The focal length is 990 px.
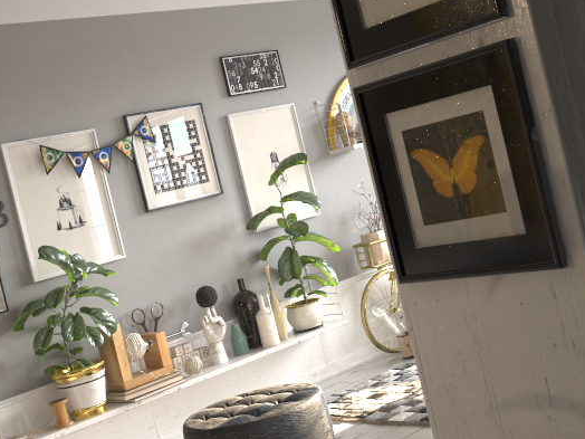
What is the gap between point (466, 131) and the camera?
5.19 ft

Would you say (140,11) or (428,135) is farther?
(140,11)

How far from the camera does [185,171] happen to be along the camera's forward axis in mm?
6297

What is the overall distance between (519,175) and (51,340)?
453 cm

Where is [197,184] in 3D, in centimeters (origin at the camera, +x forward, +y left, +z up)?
(634, 61, 22)

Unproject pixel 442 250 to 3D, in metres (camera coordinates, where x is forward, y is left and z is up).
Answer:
(1.68, -0.26, -0.05)

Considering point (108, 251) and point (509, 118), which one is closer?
point (509, 118)

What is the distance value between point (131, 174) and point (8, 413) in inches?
61.1

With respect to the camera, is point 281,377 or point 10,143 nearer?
point 10,143

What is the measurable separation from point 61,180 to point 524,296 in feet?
14.9

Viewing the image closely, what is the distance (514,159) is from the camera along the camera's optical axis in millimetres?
1521

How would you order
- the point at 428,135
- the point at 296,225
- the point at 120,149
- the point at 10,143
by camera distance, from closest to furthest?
1. the point at 428,135
2. the point at 10,143
3. the point at 120,149
4. the point at 296,225

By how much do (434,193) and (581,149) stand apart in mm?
274

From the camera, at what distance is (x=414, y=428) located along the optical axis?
5.08 meters

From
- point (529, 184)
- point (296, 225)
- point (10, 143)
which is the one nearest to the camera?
point (529, 184)

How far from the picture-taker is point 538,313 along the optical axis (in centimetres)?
156

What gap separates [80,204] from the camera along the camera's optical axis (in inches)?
229

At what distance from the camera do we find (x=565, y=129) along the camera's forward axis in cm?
147

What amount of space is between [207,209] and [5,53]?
1569mm

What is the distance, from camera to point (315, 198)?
6520 mm

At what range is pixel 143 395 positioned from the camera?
5.59 metres

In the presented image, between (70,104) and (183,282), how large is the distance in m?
1.28

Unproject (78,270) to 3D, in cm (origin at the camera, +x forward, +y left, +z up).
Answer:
(545, 116, -28)
